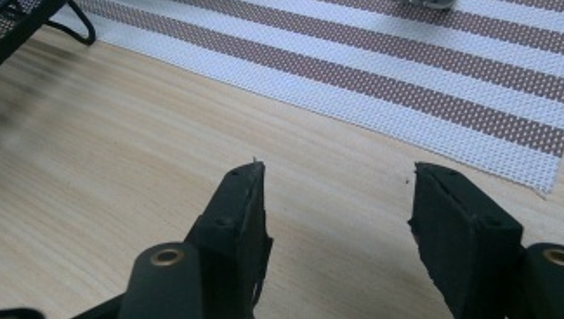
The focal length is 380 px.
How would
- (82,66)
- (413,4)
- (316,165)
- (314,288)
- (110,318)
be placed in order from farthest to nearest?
(82,66) > (413,4) > (316,165) > (314,288) > (110,318)

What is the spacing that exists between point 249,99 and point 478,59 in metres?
0.10

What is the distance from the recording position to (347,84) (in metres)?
0.15

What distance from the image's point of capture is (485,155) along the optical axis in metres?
0.13

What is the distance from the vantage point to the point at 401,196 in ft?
0.41

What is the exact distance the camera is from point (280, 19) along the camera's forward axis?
183 millimetres

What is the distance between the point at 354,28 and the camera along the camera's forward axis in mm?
169

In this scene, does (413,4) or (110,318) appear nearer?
(110,318)

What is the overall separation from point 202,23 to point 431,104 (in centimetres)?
12.0

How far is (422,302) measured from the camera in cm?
10.9

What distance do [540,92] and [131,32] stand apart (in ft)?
0.63

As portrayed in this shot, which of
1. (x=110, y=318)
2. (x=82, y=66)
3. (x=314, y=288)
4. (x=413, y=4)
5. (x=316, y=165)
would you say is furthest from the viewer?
(x=82, y=66)

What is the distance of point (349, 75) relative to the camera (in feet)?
0.51

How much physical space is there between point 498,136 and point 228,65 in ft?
0.38

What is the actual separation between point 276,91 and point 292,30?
0.119 feet

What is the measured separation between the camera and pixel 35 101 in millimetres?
193

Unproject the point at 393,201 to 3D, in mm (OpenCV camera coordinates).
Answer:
(38, 14, 126)

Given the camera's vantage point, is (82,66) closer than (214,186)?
No

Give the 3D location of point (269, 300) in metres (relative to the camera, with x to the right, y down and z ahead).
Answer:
(-0.004, 0.045, 0.120)

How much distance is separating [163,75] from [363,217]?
0.12 m

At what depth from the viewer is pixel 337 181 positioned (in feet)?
0.44

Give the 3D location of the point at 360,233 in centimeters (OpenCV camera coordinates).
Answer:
(2.6, 2.5, 12.4)

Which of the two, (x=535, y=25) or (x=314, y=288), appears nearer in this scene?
(x=314, y=288)
